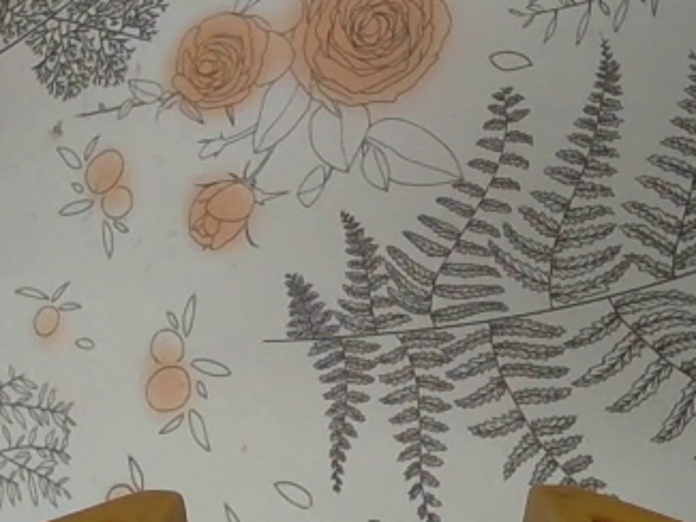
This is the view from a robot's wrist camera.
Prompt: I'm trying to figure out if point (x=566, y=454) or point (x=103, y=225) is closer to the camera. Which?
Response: Point (x=566, y=454).

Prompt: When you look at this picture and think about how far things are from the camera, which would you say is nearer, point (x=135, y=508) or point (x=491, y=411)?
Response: Point (x=135, y=508).

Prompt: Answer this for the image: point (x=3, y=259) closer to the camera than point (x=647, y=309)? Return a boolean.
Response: False

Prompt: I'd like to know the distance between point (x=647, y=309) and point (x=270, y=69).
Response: 10.5 centimetres.

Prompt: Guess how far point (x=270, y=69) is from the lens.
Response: 20.7 centimetres.

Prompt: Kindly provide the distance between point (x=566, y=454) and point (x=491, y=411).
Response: 1.7 centimetres.

